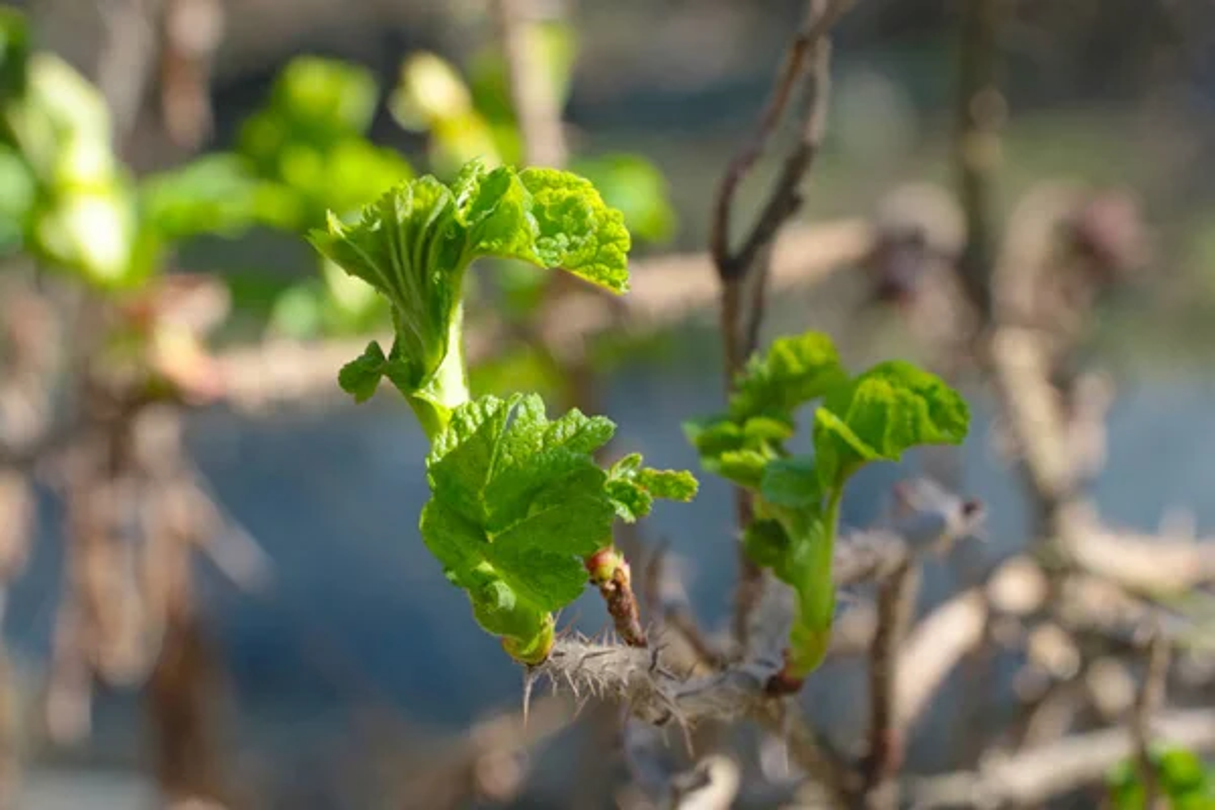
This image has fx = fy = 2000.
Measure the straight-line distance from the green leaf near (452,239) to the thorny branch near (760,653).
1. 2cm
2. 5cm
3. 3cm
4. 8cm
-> 4.
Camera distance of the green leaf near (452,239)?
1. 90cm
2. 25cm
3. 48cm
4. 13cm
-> 2.
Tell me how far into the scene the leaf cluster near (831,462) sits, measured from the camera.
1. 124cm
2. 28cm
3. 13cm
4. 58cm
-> 2.
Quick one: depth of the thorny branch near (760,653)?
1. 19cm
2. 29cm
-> 2.
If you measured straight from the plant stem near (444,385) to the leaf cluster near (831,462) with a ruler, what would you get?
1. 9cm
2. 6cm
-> 2.
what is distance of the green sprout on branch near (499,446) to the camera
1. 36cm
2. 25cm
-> 2.
